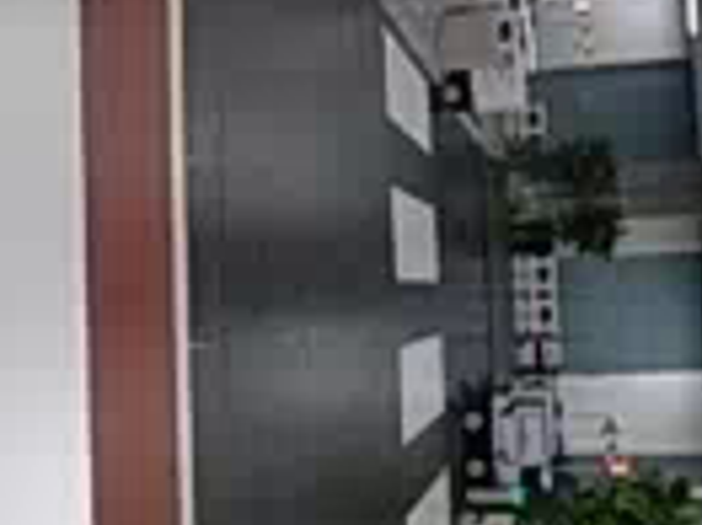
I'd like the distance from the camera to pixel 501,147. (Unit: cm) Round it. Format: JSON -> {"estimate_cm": 937}
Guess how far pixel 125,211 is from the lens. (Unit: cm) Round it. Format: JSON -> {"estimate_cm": 280}
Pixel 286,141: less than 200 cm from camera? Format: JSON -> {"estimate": false}
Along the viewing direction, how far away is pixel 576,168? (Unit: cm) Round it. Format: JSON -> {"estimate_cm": 923}
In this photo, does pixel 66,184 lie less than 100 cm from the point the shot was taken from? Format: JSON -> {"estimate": true}
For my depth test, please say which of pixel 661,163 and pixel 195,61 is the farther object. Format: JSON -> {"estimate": "pixel 661,163"}
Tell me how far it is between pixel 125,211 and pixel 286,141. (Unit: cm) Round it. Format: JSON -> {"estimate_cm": 163}
